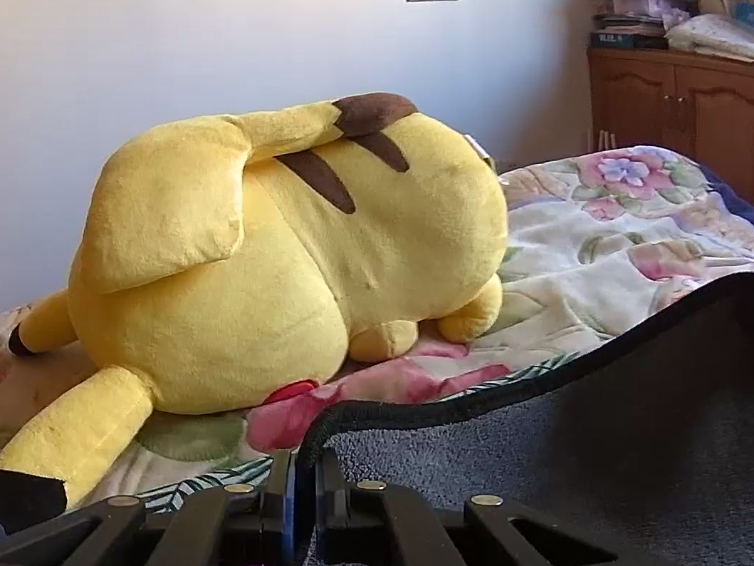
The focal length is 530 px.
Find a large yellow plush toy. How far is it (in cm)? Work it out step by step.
Position in the image: (250, 252)
Endpoints: (144, 133), (258, 403)
Size in the image = √((258 - 144)² + (403 - 133)²) = 293 px
True size ≈ 21.1 cm
Distance from the camera = focal length × true size / size in the image = 530 × 21.1 / 293 = 38.2 cm
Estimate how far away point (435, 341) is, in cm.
45.0
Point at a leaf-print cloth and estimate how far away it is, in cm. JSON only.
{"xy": [614, 232], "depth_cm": 57.7}
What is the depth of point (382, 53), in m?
1.25
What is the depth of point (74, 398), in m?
0.32
